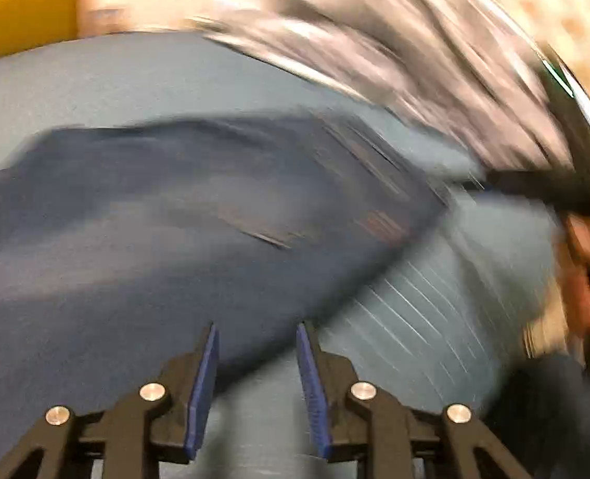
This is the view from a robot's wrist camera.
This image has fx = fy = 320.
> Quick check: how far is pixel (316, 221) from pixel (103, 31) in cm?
222.2 cm
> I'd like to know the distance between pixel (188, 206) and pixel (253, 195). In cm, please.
5.4 cm
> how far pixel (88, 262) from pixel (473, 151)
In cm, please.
68.9 cm
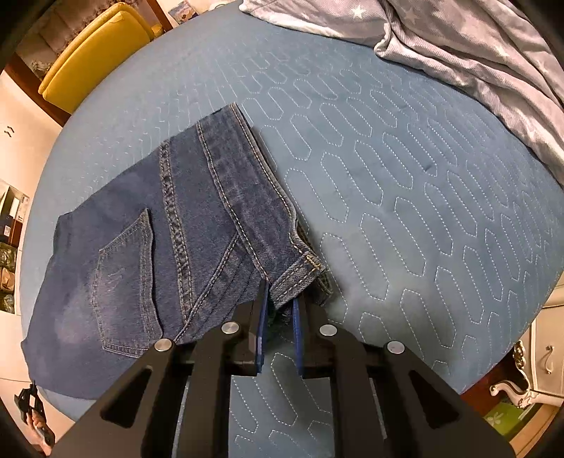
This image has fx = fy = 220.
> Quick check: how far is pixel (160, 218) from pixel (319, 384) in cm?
17.9 cm
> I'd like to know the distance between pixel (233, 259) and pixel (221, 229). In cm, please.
2.3 cm
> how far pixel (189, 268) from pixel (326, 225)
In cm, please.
10.7 cm
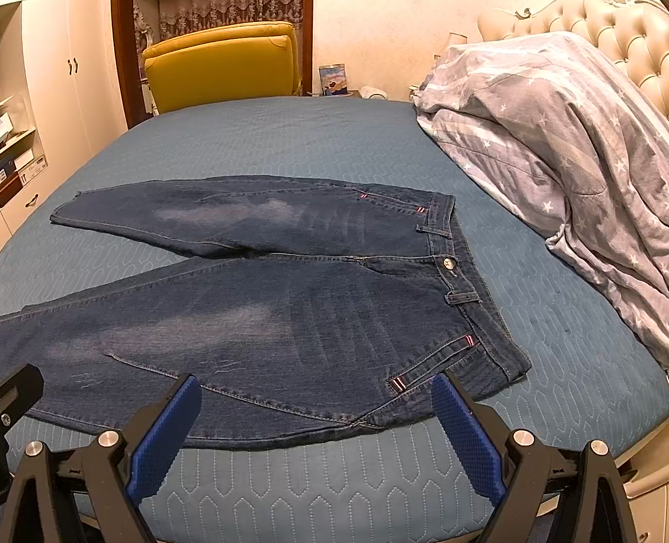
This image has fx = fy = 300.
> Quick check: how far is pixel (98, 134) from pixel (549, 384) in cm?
281.2 cm
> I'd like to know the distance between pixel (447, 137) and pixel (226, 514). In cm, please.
101.4 cm
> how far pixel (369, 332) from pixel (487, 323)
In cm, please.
14.4 cm
